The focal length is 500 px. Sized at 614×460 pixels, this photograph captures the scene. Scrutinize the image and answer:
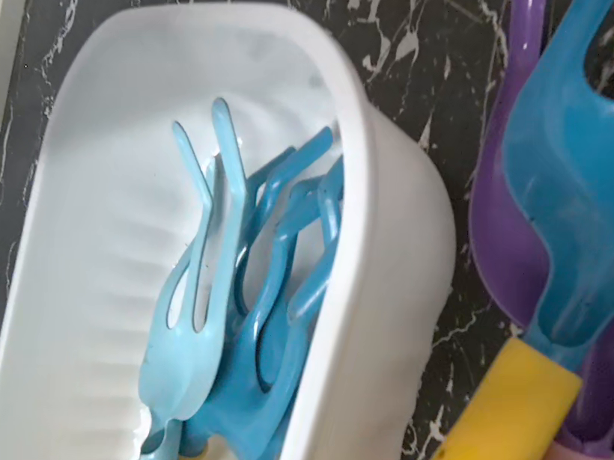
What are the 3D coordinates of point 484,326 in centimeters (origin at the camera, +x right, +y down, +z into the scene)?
(5.3, 2.7, 14.3)

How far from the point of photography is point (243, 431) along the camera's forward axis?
6.78 inches

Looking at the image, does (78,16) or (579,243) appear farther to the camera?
(78,16)

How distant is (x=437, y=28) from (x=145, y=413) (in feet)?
0.702

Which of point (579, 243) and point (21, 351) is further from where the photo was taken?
point (21, 351)

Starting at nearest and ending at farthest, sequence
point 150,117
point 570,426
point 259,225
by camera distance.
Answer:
point 570,426
point 259,225
point 150,117

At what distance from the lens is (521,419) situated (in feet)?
0.327

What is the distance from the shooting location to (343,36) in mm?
205

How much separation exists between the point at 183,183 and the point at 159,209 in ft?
0.056

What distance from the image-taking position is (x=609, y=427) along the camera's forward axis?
106mm

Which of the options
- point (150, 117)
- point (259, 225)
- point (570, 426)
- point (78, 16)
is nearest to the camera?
point (570, 426)

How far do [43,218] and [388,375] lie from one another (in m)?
0.171

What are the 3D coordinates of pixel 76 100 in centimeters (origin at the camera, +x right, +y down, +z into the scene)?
(-9.2, -4.8, 22.1)

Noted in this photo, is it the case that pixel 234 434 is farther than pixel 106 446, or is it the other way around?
pixel 106 446

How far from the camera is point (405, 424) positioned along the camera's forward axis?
153 mm

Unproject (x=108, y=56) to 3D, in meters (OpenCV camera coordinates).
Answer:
(-0.074, -0.060, 0.206)

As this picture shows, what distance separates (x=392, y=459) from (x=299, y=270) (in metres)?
0.071

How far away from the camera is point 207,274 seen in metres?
0.204

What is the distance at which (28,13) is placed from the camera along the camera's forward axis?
0.473 meters

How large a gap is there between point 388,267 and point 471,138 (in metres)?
0.058

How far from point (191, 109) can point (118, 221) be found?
65mm

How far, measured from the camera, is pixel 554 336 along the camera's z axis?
111 mm

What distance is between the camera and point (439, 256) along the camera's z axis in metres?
0.145
